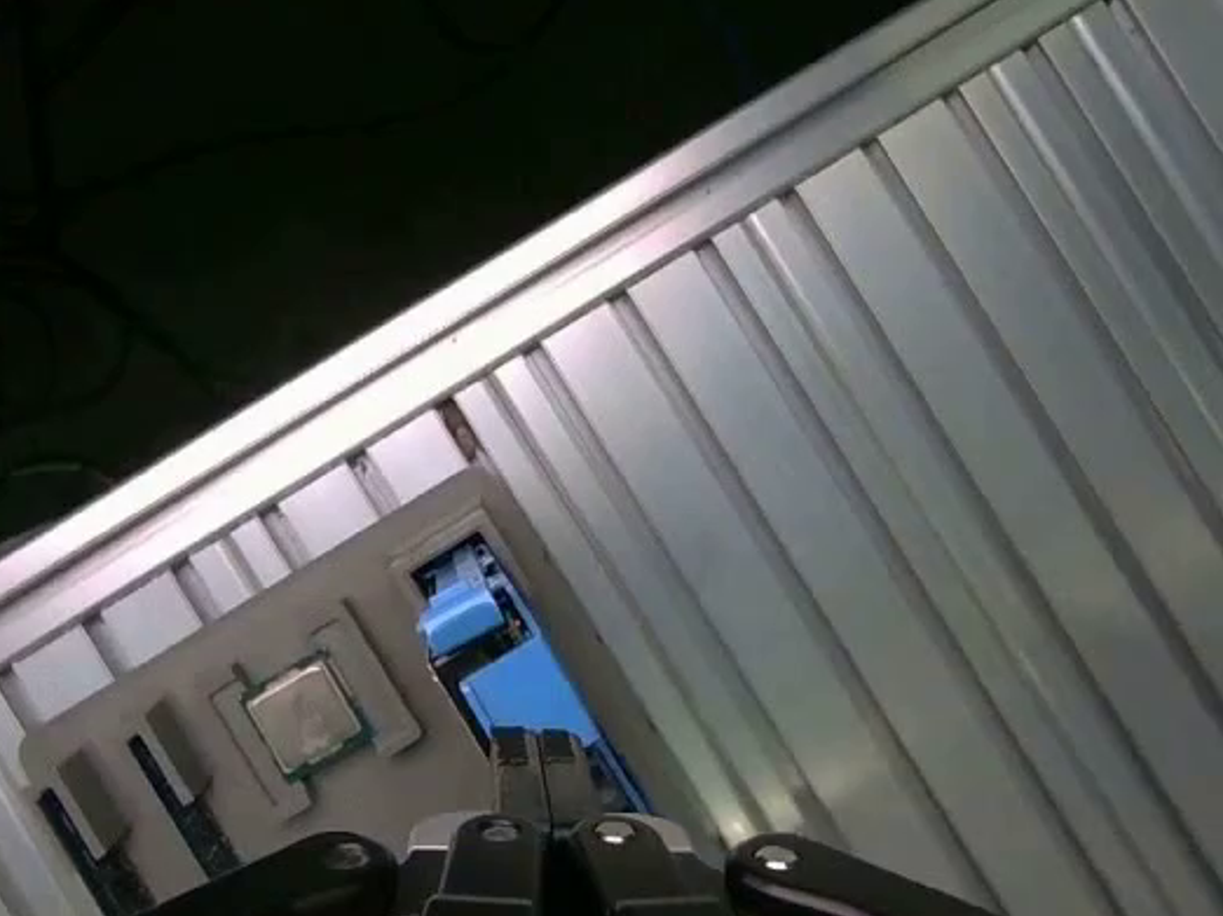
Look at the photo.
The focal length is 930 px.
object width the processor chip near (301,711) (millimeters) ... 34
camera range to the processor chip near (301,711) (millimeters) ... 335
